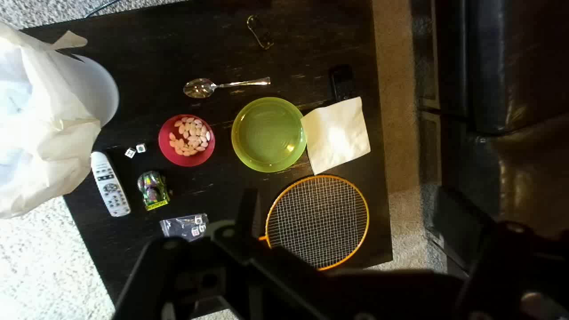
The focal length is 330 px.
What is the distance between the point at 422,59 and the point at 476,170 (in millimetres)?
456

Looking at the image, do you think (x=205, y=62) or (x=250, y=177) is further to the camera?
(x=250, y=177)

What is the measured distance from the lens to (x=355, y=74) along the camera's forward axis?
0.794 metres

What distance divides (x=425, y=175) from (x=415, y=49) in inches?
19.55

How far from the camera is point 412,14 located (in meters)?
1.174

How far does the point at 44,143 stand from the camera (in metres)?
0.431

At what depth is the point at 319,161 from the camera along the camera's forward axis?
2.772ft

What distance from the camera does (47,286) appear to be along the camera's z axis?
1224 mm

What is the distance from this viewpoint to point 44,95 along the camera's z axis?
42.4 cm

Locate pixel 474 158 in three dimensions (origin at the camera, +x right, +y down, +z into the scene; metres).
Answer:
(0.585, -0.013, 1.021)

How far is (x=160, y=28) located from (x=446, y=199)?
70.6 cm

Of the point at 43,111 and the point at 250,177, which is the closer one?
the point at 43,111

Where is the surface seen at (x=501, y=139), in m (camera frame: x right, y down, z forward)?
(0.606, -0.064, 0.922)

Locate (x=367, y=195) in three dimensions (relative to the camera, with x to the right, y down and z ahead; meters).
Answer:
(0.223, 0.093, 0.904)

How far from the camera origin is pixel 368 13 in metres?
0.756

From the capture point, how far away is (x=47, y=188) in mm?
456

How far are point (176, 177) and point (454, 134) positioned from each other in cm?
88.5

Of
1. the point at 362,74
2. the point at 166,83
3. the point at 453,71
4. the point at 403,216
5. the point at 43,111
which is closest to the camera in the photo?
the point at 43,111

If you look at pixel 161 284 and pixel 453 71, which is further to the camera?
pixel 453 71

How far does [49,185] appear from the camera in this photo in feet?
1.485

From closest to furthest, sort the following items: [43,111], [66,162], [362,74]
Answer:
[43,111], [66,162], [362,74]

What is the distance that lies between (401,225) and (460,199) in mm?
1427

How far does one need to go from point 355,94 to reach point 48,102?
61.3 centimetres
